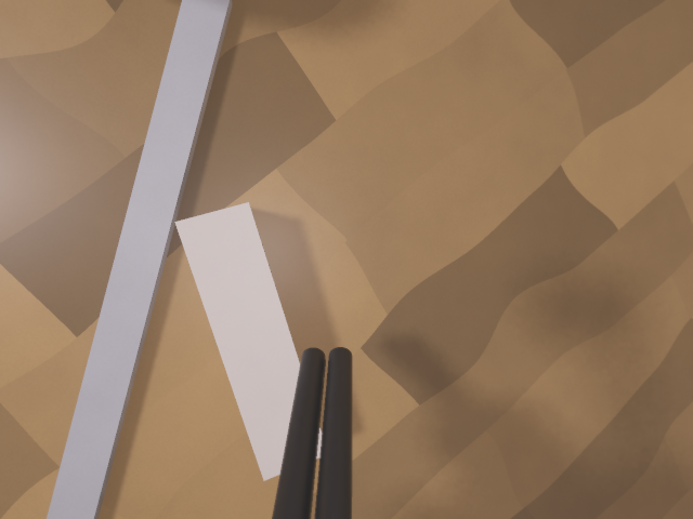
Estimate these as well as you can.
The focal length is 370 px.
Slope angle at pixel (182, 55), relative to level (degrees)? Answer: 0°
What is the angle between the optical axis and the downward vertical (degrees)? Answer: 13°
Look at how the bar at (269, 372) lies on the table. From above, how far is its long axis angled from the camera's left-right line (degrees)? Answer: 74°
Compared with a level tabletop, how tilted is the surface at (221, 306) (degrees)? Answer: 0°
